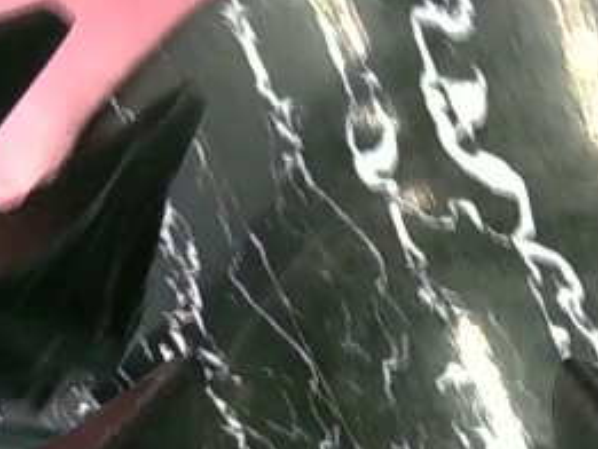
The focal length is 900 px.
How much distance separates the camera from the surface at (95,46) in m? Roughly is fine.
0.35
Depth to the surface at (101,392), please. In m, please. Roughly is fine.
0.55
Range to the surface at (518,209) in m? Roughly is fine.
0.30
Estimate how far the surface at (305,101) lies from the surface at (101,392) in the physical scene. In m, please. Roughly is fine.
0.29
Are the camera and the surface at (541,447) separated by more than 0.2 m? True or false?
true
